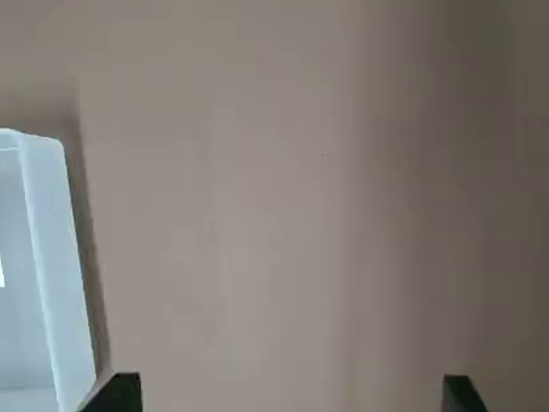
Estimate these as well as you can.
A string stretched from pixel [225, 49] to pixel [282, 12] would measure 8 cm.
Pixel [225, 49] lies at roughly 59 cm from the camera.
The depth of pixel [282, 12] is 57 cm.
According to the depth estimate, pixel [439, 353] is 60 cm from the camera.
